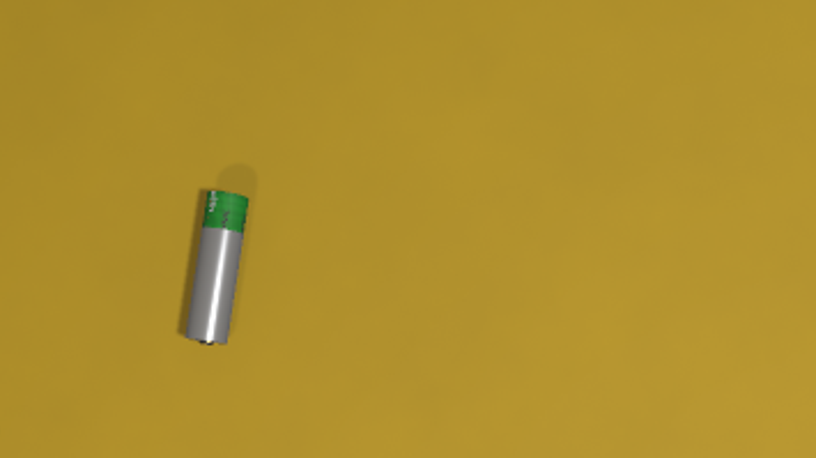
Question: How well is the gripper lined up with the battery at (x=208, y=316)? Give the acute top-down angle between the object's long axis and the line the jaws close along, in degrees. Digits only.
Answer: 83

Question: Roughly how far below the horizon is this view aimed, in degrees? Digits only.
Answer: 81

